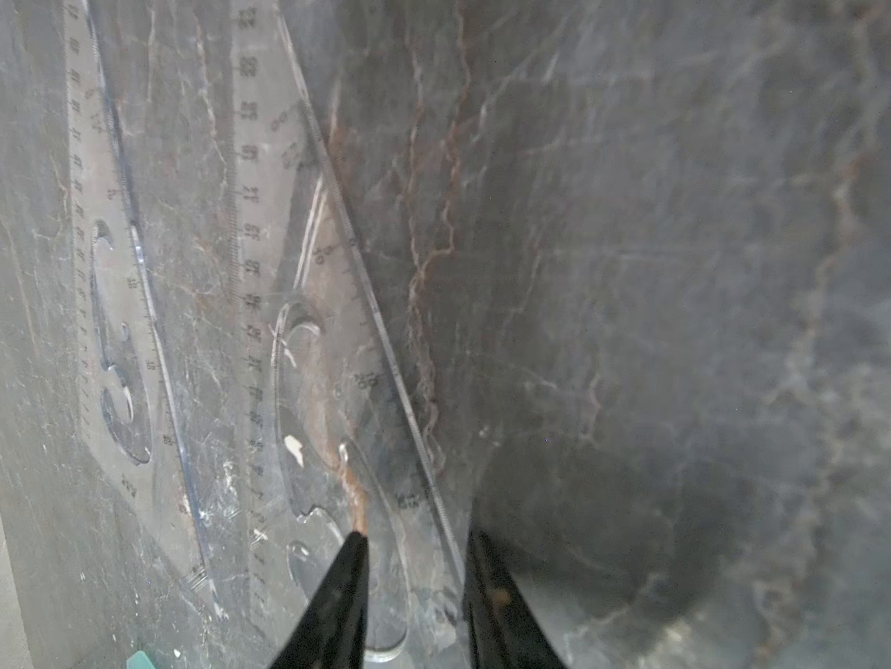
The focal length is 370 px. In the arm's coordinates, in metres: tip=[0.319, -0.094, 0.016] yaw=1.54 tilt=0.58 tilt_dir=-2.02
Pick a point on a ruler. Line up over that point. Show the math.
Ruler: at (336, 454)
Spot straight below the gripper: (439, 529)
Error right in the picture: about -0.036 m
Error up in the picture: about 0.011 m
Picture right, in the arm's axes = (cos(yaw), sin(yaw)) = (cos(1.54), sin(1.54)) = (0.031, 1.000)
Picture up, in the arm's axes = (-sin(yaw), cos(yaw)) = (-1.000, 0.031)
Move = error right * picture right + error up * picture up = -0.036 * (0.031, 1.000) + 0.011 * (-1.000, 0.031) = (-0.012, -0.036) m
Goal = tip + move = (0.319, -0.094) + (-0.012, -0.036) = (0.307, -0.130) m
Distance to move = sqrt((-0.012)^2 + (-0.036)^2) = 0.038 m
Lined up to begin with (within 0.02 m)? 0.038 >= 0.02, so no
